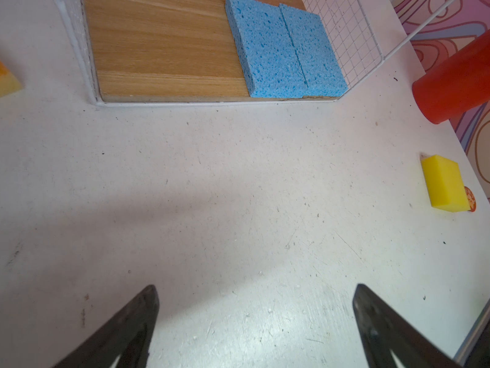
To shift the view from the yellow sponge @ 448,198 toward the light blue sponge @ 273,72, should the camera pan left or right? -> left
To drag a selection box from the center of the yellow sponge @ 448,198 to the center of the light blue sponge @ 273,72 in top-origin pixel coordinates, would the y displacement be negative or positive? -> negative
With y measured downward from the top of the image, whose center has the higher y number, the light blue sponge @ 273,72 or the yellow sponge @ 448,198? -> the yellow sponge
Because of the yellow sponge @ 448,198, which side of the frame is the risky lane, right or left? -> right
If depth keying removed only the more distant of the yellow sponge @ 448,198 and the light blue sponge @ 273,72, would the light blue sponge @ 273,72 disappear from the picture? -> no
